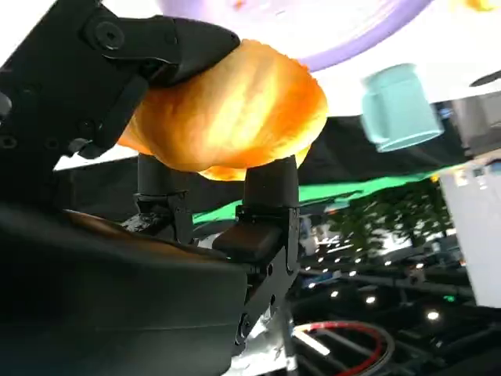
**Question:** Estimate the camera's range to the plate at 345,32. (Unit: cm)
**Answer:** Roughly 26.1 cm.

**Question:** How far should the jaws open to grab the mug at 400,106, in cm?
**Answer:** Around 8.4 cm across.

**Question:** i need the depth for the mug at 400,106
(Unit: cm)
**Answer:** It's about 38.6 cm away.

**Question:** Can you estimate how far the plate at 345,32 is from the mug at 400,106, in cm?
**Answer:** Best guess: 16.8 cm.

